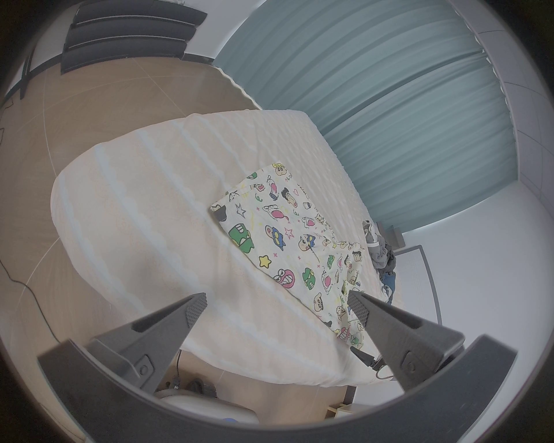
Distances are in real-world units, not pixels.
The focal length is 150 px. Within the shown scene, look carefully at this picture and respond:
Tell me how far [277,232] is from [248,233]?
0.076 meters

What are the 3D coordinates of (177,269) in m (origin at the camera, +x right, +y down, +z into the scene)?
(-0.120, 0.058, 0.155)

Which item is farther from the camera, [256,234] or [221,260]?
[256,234]

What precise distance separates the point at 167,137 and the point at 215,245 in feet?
0.687

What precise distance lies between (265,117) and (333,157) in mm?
739

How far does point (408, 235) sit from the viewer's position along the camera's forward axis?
1.646m

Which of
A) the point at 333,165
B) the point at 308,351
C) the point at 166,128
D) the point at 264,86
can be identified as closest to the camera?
the point at 166,128

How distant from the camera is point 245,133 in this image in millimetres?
375

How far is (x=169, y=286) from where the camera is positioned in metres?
0.143

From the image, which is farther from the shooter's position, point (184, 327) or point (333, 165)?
point (333, 165)

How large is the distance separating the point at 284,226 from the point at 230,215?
0.138 meters

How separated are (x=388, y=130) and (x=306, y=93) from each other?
0.878 m

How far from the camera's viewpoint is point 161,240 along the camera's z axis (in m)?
0.154

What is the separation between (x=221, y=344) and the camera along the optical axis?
0.162m

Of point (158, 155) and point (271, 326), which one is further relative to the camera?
point (271, 326)

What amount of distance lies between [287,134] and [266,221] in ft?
1.606

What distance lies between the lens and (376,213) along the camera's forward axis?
5.571 ft

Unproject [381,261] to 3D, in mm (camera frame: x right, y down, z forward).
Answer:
(635, 240, 765)

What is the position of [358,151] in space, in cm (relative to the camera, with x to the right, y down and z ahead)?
(84.9, -71.7, 133.5)

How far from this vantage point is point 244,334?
0.598 feet

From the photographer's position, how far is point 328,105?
1.181 m

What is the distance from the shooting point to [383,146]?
1.192 meters

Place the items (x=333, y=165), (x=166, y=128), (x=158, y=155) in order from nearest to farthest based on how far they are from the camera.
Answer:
(x=158, y=155)
(x=166, y=128)
(x=333, y=165)
